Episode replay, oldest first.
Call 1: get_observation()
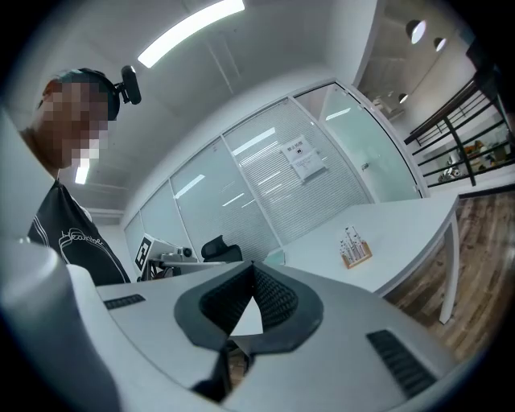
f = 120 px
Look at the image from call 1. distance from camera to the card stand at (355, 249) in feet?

1.2

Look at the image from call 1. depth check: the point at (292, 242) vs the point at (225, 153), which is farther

point at (225, 153)

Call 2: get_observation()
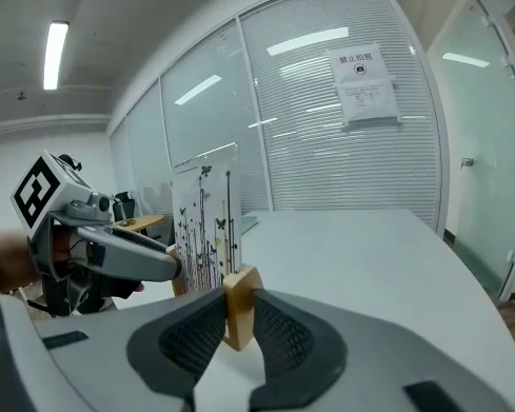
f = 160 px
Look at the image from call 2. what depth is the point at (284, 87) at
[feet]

3.0

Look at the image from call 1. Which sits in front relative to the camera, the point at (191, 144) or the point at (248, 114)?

point at (248, 114)

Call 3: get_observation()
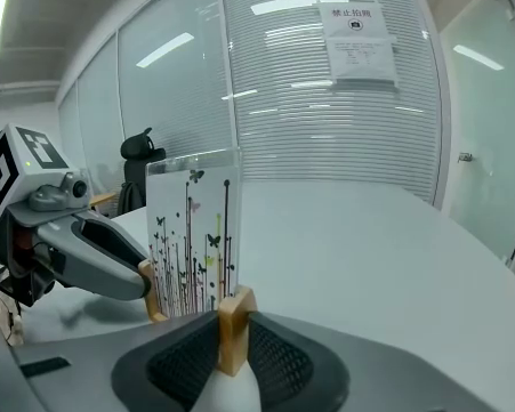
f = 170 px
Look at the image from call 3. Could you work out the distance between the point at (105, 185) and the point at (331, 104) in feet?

7.5

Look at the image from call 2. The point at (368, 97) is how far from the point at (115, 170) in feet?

13.1

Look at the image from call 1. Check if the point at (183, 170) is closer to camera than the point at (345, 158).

Nope.

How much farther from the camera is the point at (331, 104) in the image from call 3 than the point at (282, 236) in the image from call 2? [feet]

0.4

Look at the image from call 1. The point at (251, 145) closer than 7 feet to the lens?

Yep.

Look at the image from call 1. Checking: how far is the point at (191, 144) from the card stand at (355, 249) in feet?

7.3

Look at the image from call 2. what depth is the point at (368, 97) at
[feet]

2.3

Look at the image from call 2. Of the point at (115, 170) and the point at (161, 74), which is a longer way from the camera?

point at (115, 170)

